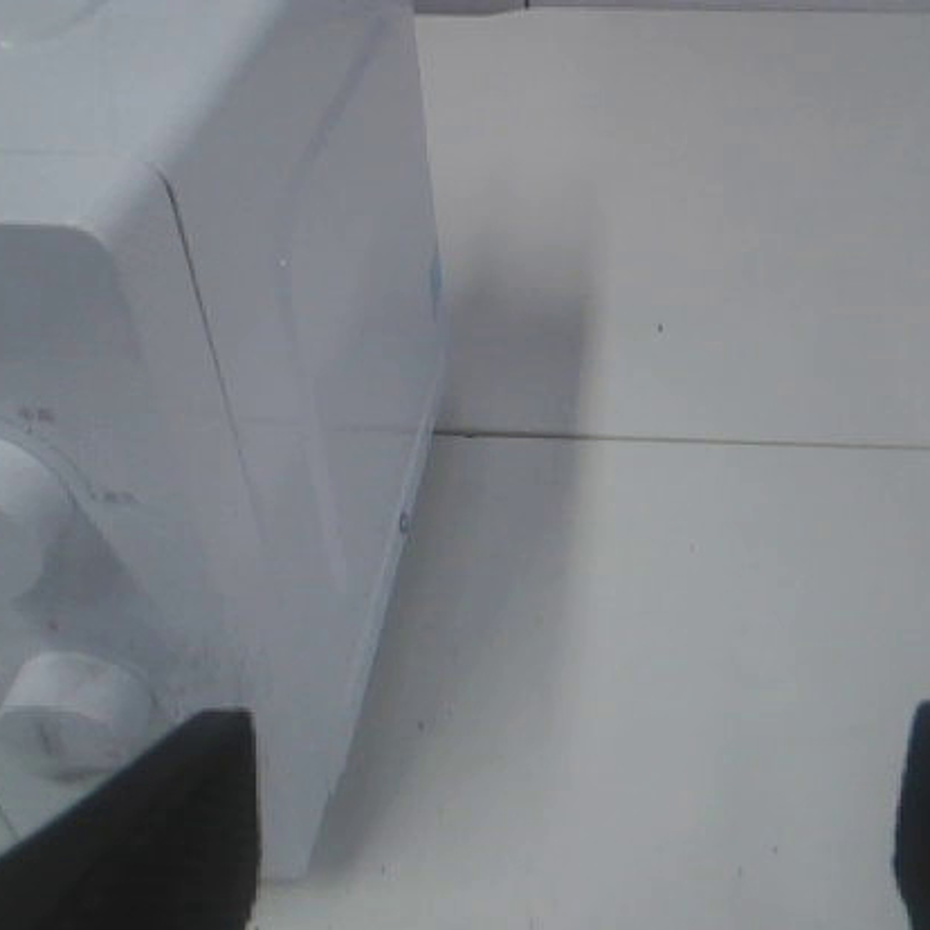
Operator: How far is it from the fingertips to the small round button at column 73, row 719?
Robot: 221 millimeters
